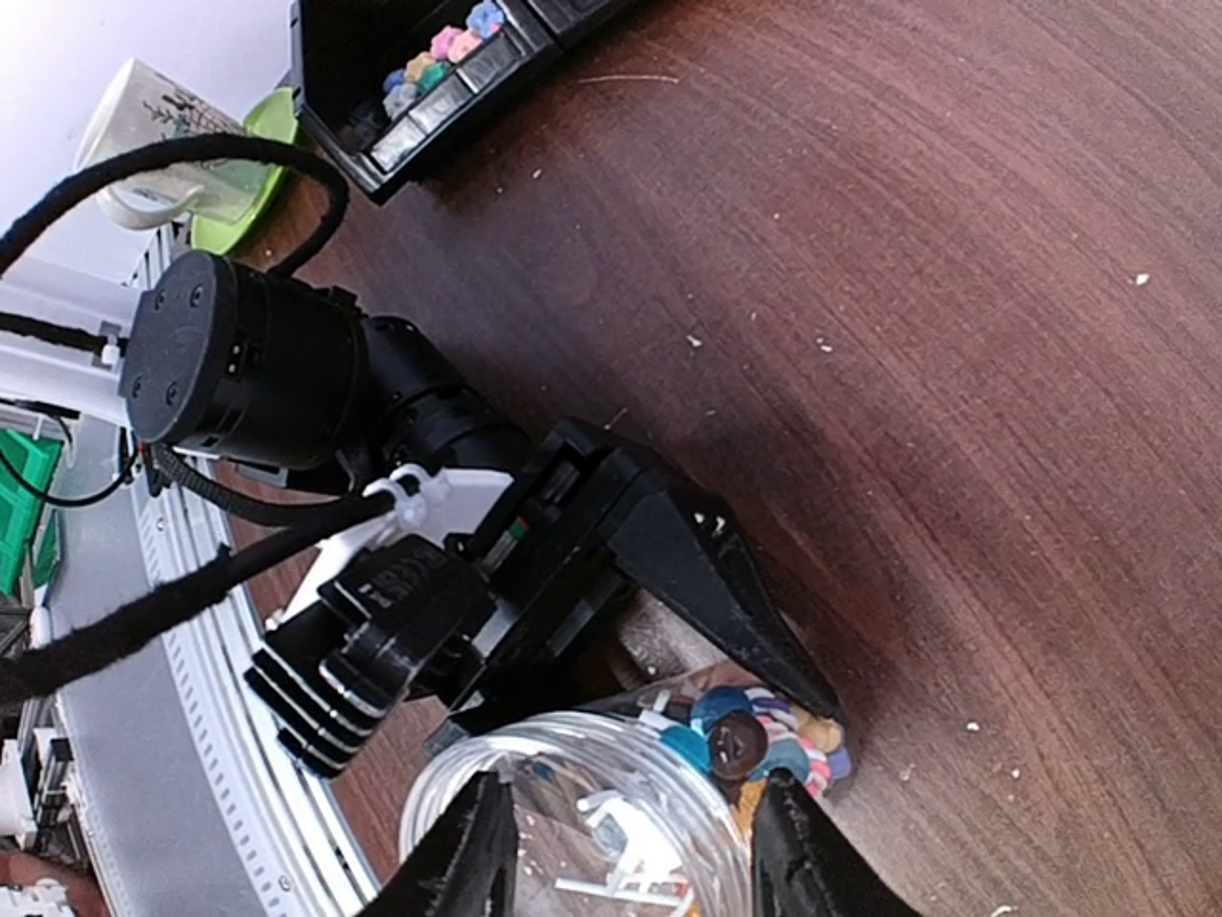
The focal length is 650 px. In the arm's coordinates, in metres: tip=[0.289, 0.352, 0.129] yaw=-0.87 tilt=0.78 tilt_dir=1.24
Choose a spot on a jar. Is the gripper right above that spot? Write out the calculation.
Jar: at (638, 788)
Going straight down, the gripper lands at: (713, 752)
Error right in the picture: about -0.004 m
Error up in the picture: about -0.002 m
Picture right, in the arm's axes = (cos(yaw), sin(yaw)) = (cos(-0.87), sin(-0.87)) = (0.645, -0.764)
Picture up, in the arm's axes = (-sin(yaw), cos(yaw)) = (0.764, 0.645)
Move = error right * picture right + error up * picture up = -0.004 * (0.645, -0.764) + (-0.002) * (0.764, 0.645) = (-0.004, 0.002) m
Goal = tip + move = (0.289, 0.352) + (-0.004, 0.002) = (0.285, 0.354) m
Length of the move = sqrt((-0.004)^2 + 0.002^2) = 0.004 m
Lined up (within 0.02 m)? 0.004 < 0.02, so yes
